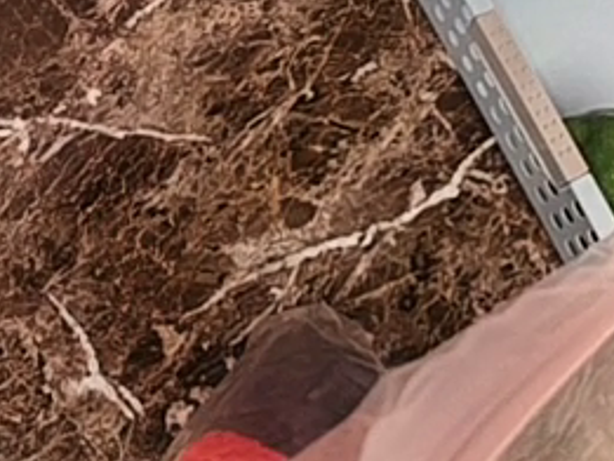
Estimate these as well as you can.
Range to the spot at x=563, y=137? (in millimetres)
Answer: Roughly 315 mm
The spot at x=535, y=121 vs the spot at x=111, y=161: is the first one farther from the camera? Reply YES or NO.
Answer: NO
From the camera, how far is the spot at x=158, y=384? (in millimetres)
Answer: Roughly 366 mm
